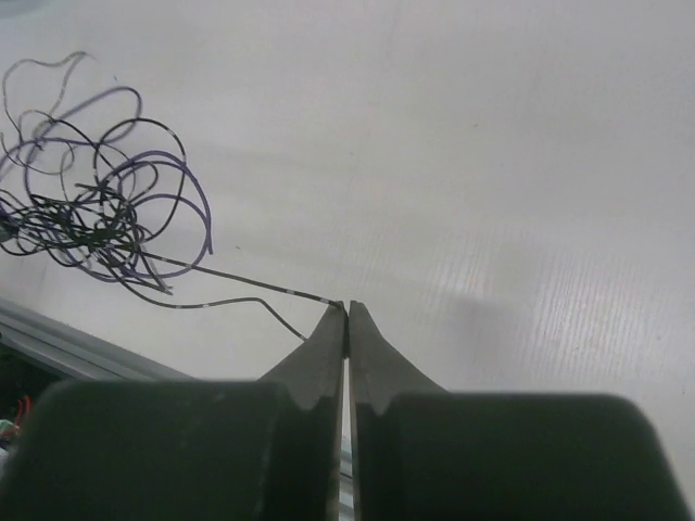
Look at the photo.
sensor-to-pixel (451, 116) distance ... 34.0 cm
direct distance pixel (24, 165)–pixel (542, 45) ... 56.4 cm
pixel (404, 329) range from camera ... 33.4 cm
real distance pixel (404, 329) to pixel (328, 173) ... 14.8 cm
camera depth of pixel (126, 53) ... 46.1 cm
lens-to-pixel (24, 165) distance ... 49.6 cm
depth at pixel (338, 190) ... 36.4 cm
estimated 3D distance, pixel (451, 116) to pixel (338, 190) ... 10.9 cm
